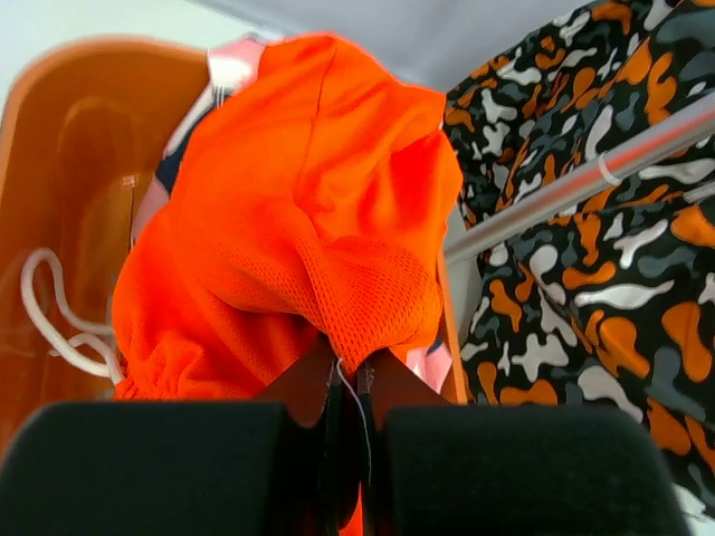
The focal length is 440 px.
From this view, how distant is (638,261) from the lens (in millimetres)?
308

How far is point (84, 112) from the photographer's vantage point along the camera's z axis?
29.8 centimetres

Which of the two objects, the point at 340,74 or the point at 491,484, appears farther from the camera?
the point at 340,74

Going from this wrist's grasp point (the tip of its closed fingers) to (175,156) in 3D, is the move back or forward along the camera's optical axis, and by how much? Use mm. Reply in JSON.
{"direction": "forward", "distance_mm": 134}

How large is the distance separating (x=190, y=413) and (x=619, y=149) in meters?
0.32

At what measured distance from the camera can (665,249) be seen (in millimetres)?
297

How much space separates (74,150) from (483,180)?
49.1cm

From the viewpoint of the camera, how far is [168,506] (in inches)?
1.23

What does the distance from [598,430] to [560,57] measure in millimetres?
565

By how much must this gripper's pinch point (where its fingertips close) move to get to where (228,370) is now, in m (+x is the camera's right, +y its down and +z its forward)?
(-0.048, 0.018, 0.015)

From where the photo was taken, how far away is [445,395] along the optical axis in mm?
83

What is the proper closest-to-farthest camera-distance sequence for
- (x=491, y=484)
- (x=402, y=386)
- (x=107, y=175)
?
(x=491, y=484) → (x=402, y=386) → (x=107, y=175)

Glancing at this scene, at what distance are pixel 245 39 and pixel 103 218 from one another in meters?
0.20

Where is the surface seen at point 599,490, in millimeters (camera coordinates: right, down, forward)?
(17, 16, 31)

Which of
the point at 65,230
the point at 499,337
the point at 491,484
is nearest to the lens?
the point at 491,484

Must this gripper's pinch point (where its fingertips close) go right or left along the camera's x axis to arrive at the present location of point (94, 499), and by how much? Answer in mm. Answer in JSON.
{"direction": "left", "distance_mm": 17}

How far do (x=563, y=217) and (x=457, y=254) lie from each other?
10.1 cm

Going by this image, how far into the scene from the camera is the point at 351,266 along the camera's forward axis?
0.12 meters

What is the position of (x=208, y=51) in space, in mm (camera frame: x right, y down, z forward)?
(-106, -154, 303)

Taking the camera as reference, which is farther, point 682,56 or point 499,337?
point 499,337

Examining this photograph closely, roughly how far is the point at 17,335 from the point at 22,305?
0.70 inches

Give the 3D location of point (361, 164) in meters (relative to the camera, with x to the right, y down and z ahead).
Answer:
(0.001, -0.059, 0.238)

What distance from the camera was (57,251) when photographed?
30.9 cm

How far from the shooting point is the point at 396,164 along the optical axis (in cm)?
25.9

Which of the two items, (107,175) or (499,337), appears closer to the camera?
(107,175)

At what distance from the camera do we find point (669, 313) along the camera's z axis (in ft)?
0.93

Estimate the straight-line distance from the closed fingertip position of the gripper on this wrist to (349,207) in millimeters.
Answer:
90
